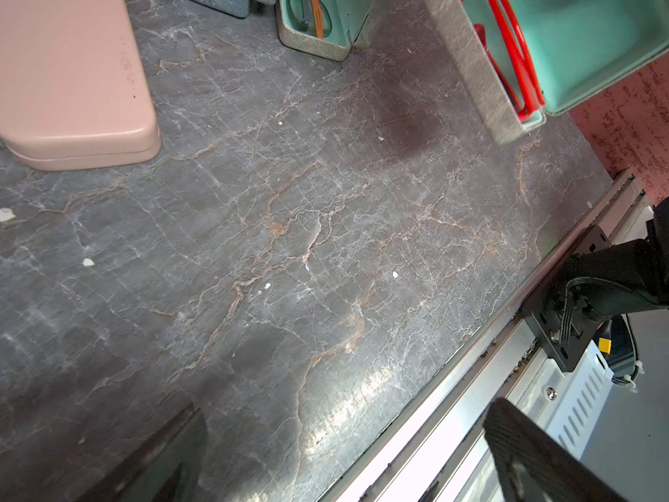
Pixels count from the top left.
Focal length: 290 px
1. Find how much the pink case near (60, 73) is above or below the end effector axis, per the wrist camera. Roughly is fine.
Up by 10 cm
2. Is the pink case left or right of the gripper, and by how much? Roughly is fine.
Left by 15 cm
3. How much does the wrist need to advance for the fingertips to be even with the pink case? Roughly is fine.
Approximately 11 cm
